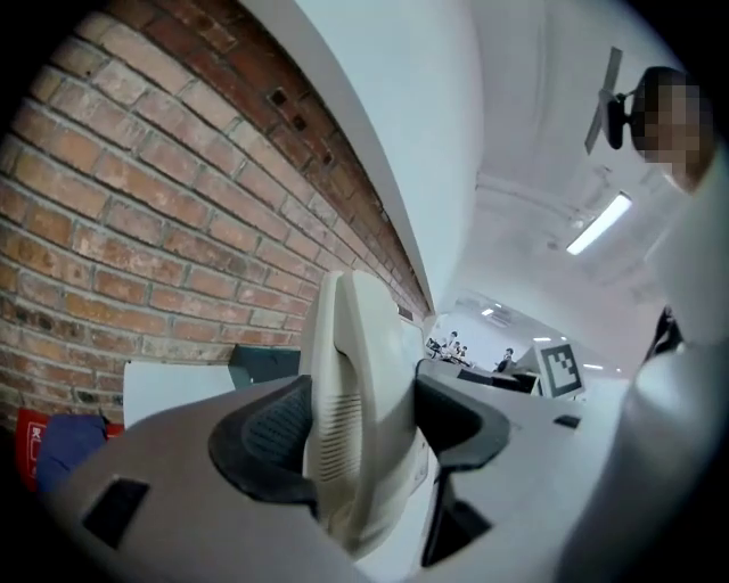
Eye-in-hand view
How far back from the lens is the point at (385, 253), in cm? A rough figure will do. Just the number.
86
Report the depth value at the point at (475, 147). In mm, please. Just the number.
1090
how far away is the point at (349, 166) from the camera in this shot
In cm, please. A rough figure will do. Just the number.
46
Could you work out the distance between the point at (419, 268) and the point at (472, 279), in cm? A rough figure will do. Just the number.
257
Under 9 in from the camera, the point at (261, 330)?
No
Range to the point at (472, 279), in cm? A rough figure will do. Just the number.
300
